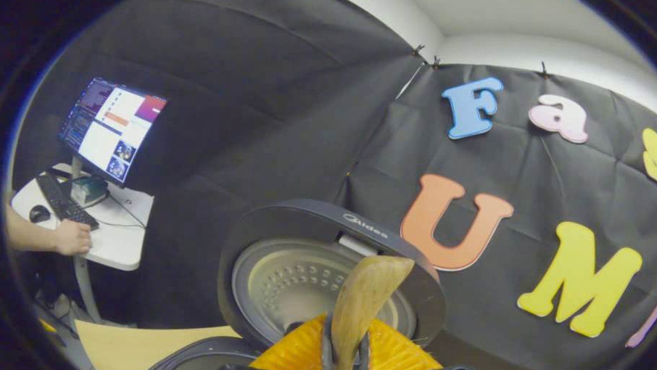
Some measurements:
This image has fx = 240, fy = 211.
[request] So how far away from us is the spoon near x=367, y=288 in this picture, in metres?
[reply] 0.095
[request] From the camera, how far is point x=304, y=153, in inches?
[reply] 34.3
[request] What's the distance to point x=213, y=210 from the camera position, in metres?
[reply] 0.800
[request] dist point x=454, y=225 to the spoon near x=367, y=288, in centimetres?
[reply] 63.5
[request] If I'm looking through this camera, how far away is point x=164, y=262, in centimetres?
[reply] 68.7
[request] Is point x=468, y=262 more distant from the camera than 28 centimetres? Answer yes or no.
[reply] Yes.
